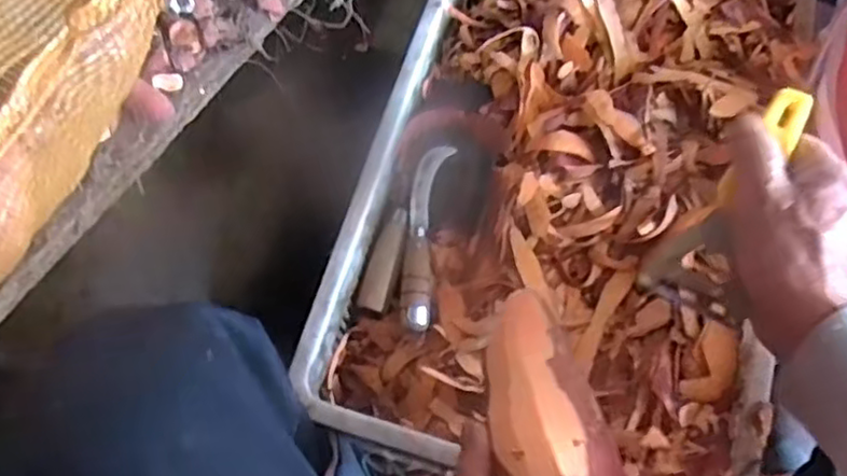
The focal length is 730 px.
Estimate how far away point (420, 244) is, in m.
0.672
